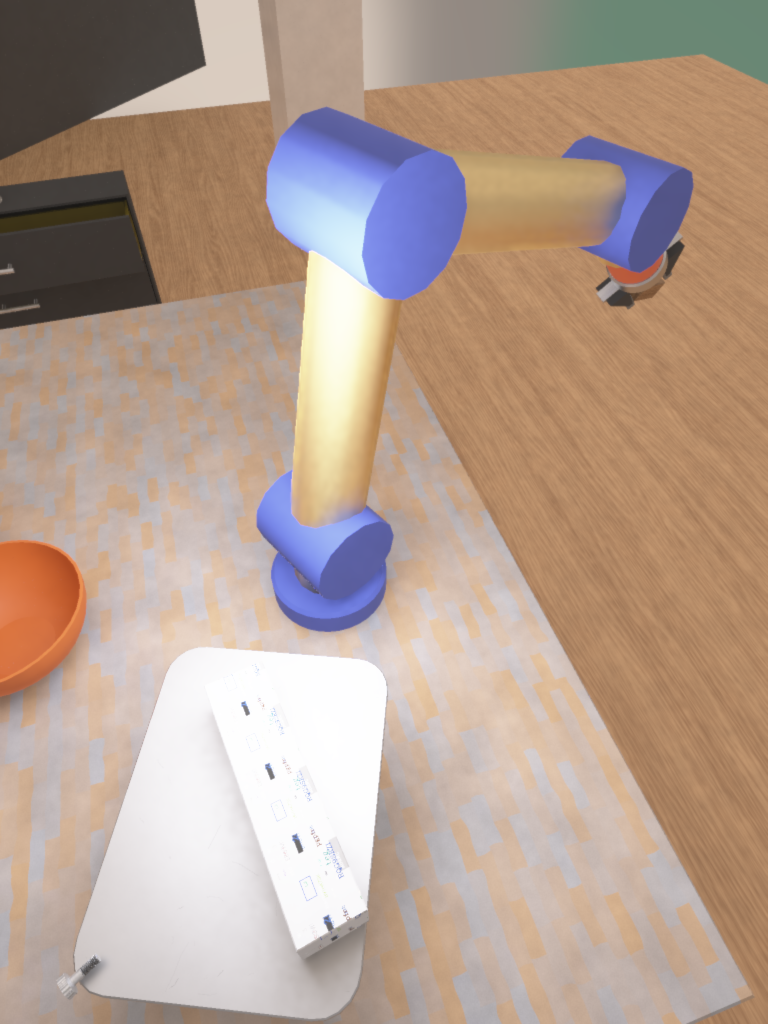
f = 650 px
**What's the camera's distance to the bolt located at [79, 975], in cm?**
~39.7 centimetres.

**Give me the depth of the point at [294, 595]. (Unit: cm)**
~69.0 centimetres.

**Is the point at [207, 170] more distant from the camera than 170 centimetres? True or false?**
True.

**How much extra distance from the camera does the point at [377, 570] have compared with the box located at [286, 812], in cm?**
~25.0 centimetres.

